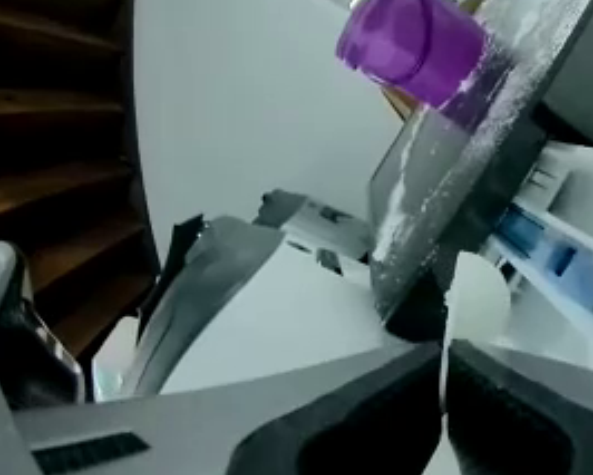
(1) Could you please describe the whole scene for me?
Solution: The tilted view shows dark gripper fingers at the bottom holding a thin, pale piece, with a white and blue drawer-like part to the right. A translucent purple container stands on a grey ledge marked with white residue. Brown wooden steps are on the left, with a pale wall and some grey and white items in between.
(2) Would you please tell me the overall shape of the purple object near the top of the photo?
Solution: Roughly cylindrical, like a bucket
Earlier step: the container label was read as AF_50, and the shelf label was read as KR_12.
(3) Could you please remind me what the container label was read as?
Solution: The container label was read as AF_50.
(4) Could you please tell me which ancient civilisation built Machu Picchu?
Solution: The Inca
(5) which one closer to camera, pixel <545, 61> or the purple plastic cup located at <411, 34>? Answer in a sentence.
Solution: The nearer to the camera, of pixel <545, 61> and the purple plastic cup located at <411, 34>, is pixel <545, 61>.
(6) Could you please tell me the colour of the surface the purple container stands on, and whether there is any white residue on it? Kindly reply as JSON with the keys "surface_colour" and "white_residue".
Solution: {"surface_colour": "grey", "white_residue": true}
